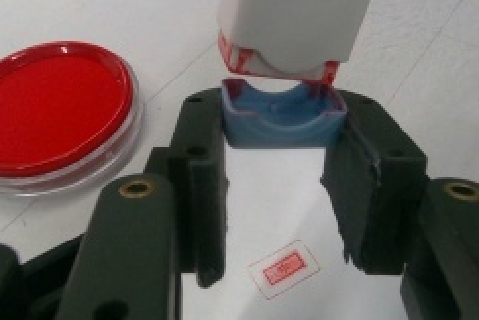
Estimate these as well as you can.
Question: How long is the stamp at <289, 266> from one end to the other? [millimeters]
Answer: 21 millimeters

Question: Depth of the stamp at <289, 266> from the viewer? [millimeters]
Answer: 146 millimeters

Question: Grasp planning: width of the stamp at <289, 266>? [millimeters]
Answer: 13 millimeters

